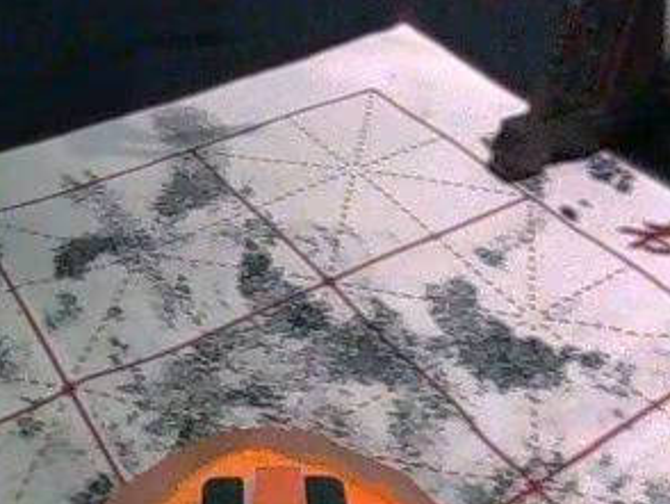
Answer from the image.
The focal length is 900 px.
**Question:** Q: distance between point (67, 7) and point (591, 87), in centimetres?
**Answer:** 27.9 cm.

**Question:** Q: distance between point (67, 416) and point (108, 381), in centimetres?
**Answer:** 1.7 cm.

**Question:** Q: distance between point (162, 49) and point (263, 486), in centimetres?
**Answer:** 33.9 cm.

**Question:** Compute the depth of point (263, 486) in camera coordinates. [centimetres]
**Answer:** 14.8 cm.

